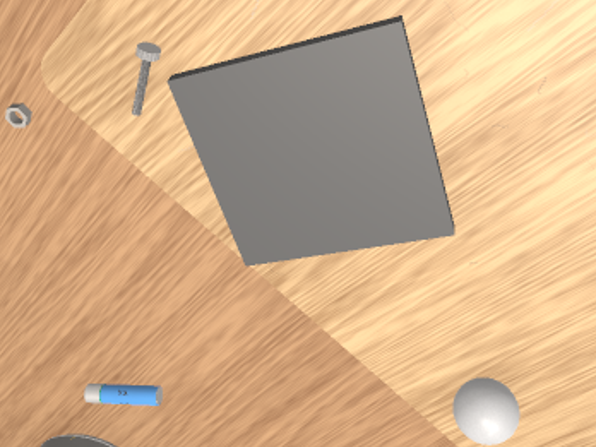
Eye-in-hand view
Range to the ball seen at (485, 411) in millimeters? No need to be exact. Format: JSON

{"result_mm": 323}

Need the closer of the battery seen at (124, 394) and the bolt seen at (146, 57) to the camera. Format: JSON

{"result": "bolt"}

From the ball seen at (485, 411), how far is the bolt seen at (146, 57) in millimeters? No need to be exact. Format: JSON

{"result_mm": 216}

Based on this photo, what's the distance between the nut seen at (16, 119) and the battery seen at (124, 394) in millimeters? No need to be exact. Format: JSON

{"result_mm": 168}

Estimate, in the real 3D scene, the distance from the tile seen at (319, 144) to the surface at (576, 273). Measure in millimeters. No need to be exact. Format: JSON

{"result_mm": 124}

Is the gap between the camera and the tile seen at (319, 144) smaller than 590 mm? Format: JSON

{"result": true}

What's the camera's distance to the surface at (283, 341) in millimeters? No need to be exact. Format: JSON

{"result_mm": 356}

